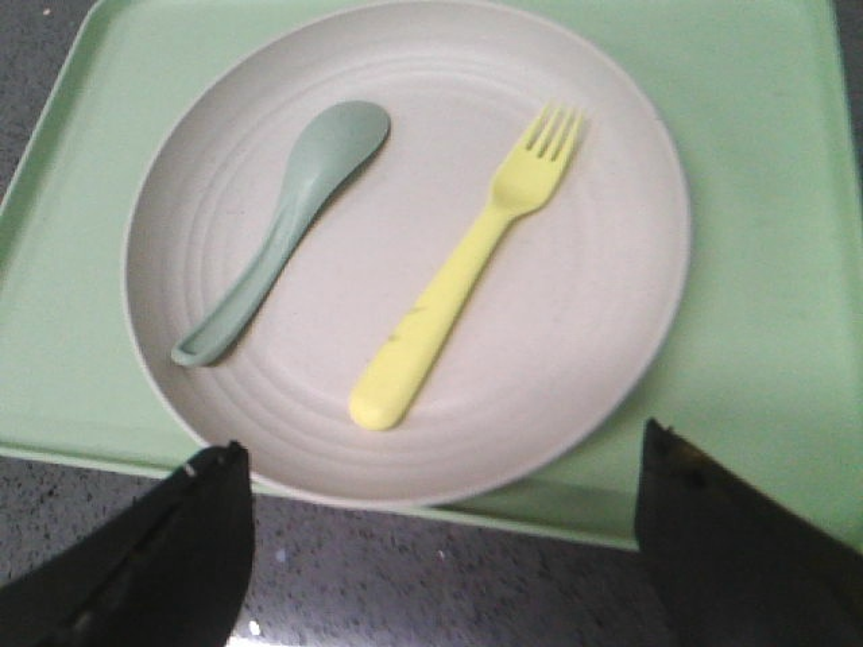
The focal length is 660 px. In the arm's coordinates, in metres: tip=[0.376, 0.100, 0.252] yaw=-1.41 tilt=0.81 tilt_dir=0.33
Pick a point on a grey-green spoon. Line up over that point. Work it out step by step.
Grey-green spoon: pixel (285, 231)
Going straight down, the gripper lands at: (513, 555)
Error right in the picture ≈ -0.088 m
Error up in the picture ≈ 0.134 m
Picture right, in the arm's axes = (cos(yaw), sin(yaw)) = (cos(-1.41), sin(-1.41)) = (0.160, -0.987)
Picture up, in the arm's axes = (-sin(yaw), cos(yaw)) = (0.987, 0.160)
Move = error right × picture right + error up × picture up = -0.088 × (0.160, -0.987) + 0.134 × (0.987, 0.160) = (0.118, 0.108) m
New position = tip + move = (0.376, 0.100) + (0.118, 0.108) = (0.494, 0.208) m
Distance to move = √(0.118² + 0.108²) = 0.160 m
Already lined up (within 0.02 m)? 0.160 ≥ 0.02, so no
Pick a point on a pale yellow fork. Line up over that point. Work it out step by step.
Pale yellow fork: pixel (459, 290)
Going straight down, the gripper lands at: (513, 555)
Error right in the picture ≈ -0.012 m
Error up in the picture ≈ 0.098 m
Picture right, in the arm's axes = (cos(yaw), sin(yaw)) = (cos(-1.41), sin(-1.41)) = (0.160, -0.987)
Picture up, in the arm's axes = (-sin(yaw), cos(yaw)) = (0.987, 0.160)
Move = error right × picture right + error up × picture up = -0.012 × (0.160, -0.987) + 0.098 × (0.987, 0.160) = (0.095, 0.028) m
New position = tip + move = (0.376, 0.100) + (0.095, 0.028) = (0.471, 0.128) m
Distance to move = √(0.095² + 0.028²) = 0.099 m
Already lined up (within 0.02 m)? 0.099 ≥ 0.02, so no
